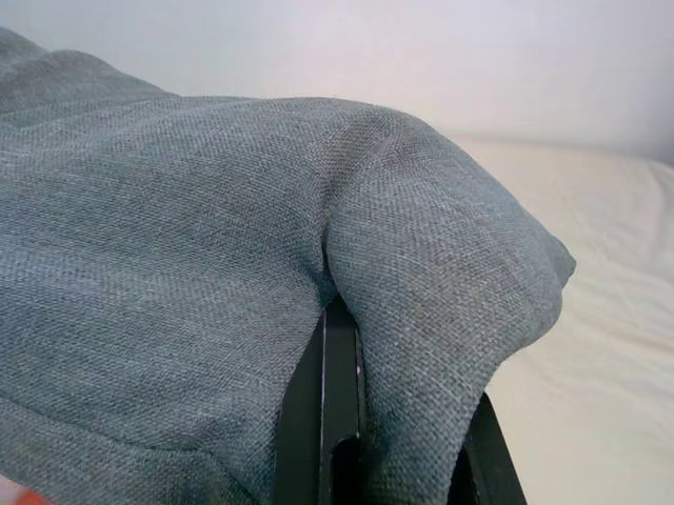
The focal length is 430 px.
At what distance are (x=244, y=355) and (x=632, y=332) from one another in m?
0.597

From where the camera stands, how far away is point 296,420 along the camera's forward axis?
0.221 ft

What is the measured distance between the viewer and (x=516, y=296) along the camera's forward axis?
0.263 ft

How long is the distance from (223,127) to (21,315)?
62 millimetres

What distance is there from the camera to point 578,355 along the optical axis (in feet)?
1.624

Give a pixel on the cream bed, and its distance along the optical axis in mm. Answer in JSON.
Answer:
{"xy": [611, 380], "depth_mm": 474}

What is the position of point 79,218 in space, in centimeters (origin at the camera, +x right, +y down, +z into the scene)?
(-6.1, -0.7, 10.1)

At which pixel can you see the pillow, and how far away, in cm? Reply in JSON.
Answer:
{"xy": [170, 264], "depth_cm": 10.1}

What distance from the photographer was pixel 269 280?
0.336 ft

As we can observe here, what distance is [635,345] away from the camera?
52.1 centimetres

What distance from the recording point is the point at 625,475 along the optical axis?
390mm

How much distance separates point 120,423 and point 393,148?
0.280 ft

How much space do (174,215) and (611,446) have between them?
18.64 inches

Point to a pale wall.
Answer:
[421,54]

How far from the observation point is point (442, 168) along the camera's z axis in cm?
11.0

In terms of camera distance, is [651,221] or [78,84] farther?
[651,221]

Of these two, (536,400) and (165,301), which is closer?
(165,301)

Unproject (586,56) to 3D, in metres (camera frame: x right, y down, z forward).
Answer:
(0.478, -0.367, 0.822)

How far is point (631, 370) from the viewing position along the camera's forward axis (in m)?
0.489

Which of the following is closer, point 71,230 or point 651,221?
point 71,230
